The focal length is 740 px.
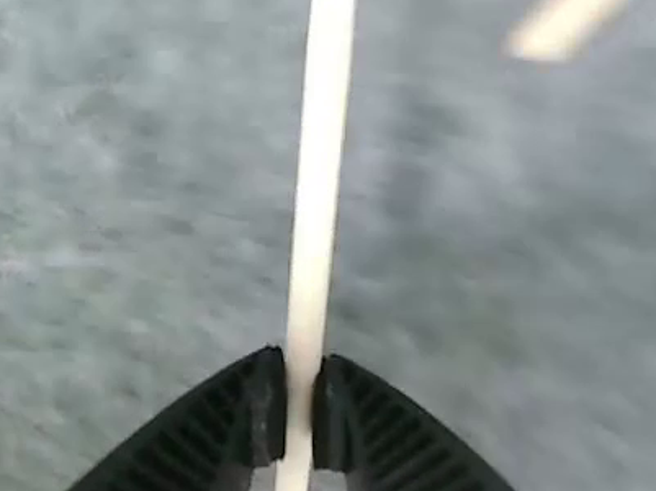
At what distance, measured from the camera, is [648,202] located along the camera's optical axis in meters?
0.15

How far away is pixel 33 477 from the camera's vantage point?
0.17 m

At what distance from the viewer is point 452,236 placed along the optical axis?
0.15 m

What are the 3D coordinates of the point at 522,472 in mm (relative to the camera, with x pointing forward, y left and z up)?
(178, -47, -55)

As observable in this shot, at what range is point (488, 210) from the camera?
0.499ft

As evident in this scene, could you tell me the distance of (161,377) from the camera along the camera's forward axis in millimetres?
168

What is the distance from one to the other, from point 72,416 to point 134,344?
0.95 inches

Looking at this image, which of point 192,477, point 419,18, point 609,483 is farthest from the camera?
point 609,483

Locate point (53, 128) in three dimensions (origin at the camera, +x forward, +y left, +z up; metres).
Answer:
(0.142, 0.052, 0.022)

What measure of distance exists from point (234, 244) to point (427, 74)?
0.05 metres

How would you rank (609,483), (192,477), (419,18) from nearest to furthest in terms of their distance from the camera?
(192,477), (419,18), (609,483)

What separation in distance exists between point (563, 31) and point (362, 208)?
0.05m

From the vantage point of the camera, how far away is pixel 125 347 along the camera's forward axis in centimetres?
16.5

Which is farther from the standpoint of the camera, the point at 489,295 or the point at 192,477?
the point at 489,295

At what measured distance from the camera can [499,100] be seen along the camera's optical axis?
0.14 meters

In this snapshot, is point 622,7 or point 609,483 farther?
point 609,483

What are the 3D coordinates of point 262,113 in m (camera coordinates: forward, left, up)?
(0.143, 0.013, 0.025)

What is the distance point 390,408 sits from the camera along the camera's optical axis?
114 millimetres

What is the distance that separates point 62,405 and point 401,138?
9.8 centimetres

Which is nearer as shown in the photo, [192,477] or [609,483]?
[192,477]

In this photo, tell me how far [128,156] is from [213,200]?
0.02 meters

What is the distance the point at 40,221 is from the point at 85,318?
25 millimetres

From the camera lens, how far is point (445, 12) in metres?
0.14
